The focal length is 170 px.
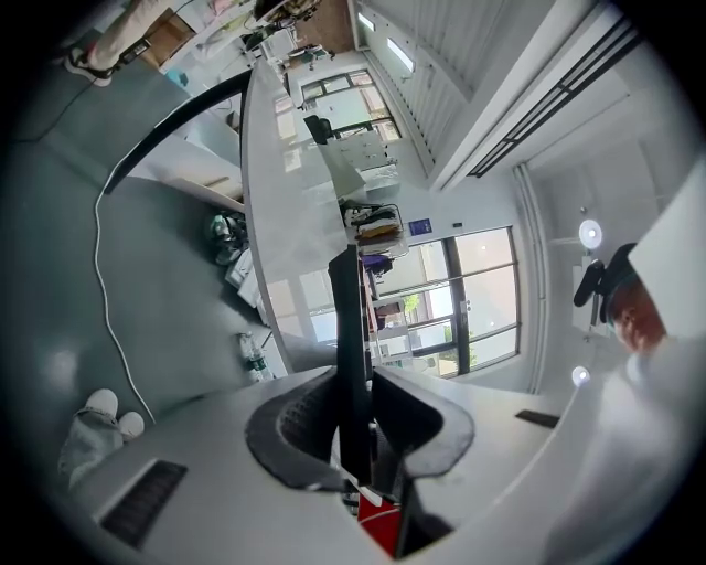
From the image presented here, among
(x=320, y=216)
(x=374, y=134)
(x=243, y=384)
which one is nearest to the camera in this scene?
(x=320, y=216)

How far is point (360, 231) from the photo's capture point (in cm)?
278.9

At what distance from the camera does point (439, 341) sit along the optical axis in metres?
3.62

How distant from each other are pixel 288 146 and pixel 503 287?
16.099 feet

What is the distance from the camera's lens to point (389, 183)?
2765mm

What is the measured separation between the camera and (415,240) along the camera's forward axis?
315.9 centimetres

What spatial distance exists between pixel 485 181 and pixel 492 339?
3.87 metres

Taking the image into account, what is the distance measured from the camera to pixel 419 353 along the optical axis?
11.995 feet

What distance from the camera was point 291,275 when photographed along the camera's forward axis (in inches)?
7.53

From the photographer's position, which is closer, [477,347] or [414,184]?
[414,184]

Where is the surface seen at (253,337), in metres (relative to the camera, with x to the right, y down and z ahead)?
(-0.592, 0.300, 0.862)

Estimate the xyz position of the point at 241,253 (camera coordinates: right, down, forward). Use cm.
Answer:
(-65.0, -18.7, 83.6)

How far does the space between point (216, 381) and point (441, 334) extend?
13.510 ft

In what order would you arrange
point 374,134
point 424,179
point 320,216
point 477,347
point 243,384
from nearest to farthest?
point 320,216 → point 243,384 → point 374,134 → point 424,179 → point 477,347

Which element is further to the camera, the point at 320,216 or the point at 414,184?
the point at 414,184

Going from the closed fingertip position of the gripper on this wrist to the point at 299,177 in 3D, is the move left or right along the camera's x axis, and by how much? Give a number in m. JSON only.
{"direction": "left", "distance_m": 0.117}

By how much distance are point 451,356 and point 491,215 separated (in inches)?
136.62

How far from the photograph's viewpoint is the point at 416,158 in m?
2.98

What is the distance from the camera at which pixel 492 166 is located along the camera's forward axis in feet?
7.74

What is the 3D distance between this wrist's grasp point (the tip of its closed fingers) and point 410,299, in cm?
371.4

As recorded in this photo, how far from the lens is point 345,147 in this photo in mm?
2700

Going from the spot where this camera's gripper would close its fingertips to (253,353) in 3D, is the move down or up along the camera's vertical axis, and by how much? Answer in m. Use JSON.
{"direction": "down", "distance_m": 0.339}

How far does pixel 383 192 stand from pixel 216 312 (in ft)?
10.58

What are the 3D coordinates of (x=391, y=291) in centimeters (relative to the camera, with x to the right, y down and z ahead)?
(80.0, 13.1, 359.4)

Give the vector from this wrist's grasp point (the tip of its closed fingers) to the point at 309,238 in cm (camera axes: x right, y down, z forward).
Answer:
(-8.7, -13.5, 16.8)

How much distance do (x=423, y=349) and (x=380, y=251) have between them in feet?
8.38

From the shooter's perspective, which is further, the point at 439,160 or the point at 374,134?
the point at 374,134
